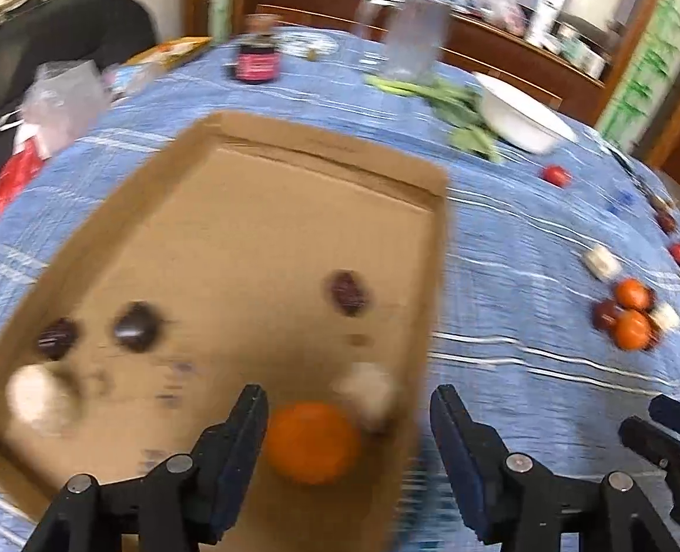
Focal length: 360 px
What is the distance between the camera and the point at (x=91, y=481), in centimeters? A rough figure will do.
I'd say 6 centimeters.
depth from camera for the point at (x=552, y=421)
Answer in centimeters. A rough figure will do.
18 centimeters or so.
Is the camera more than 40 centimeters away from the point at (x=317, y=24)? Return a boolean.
True
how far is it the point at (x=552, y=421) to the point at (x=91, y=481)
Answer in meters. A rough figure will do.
Best guess: 0.23 meters.
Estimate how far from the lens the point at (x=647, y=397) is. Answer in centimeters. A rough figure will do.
Roughly 20 centimeters from the viewpoint.
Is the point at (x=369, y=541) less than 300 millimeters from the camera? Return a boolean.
True
